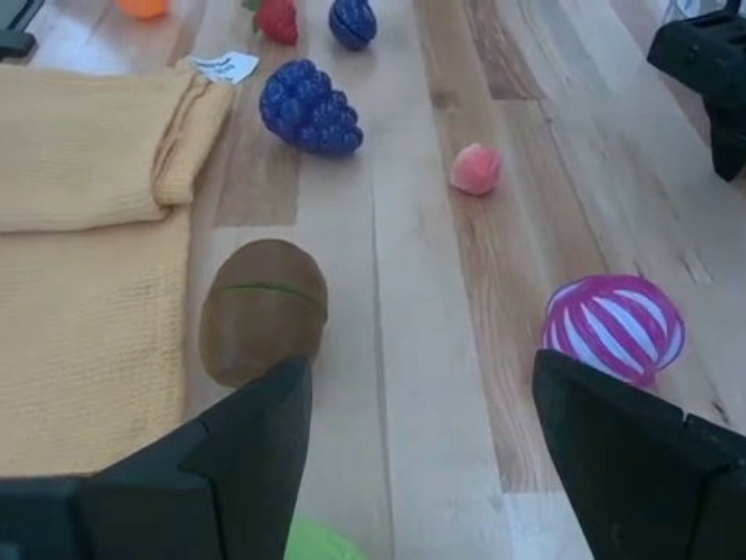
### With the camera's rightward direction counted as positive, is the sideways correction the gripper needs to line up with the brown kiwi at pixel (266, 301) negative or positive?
Negative.

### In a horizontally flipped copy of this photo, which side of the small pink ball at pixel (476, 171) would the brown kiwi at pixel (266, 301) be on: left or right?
Right.

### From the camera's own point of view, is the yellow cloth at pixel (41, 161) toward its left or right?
Left.

